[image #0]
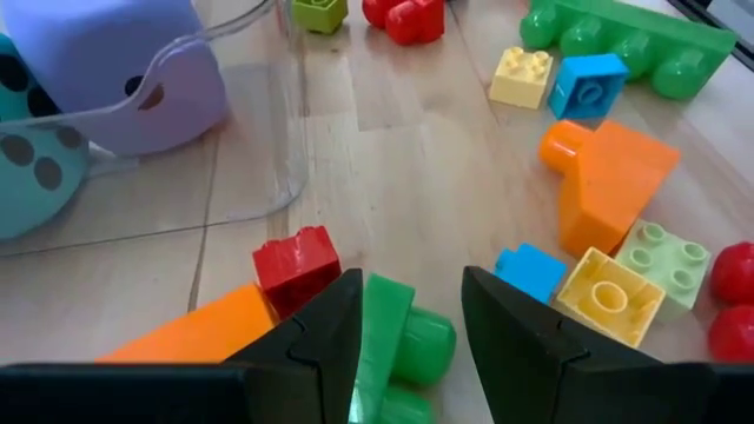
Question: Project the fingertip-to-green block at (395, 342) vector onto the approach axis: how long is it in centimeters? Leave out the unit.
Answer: 1.3

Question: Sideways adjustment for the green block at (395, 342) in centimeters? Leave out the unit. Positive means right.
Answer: -0.5

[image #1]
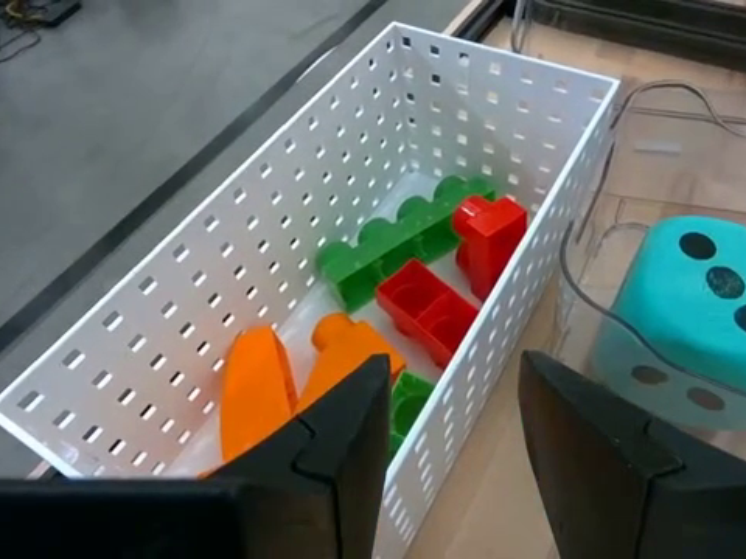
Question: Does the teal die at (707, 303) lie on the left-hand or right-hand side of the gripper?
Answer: right

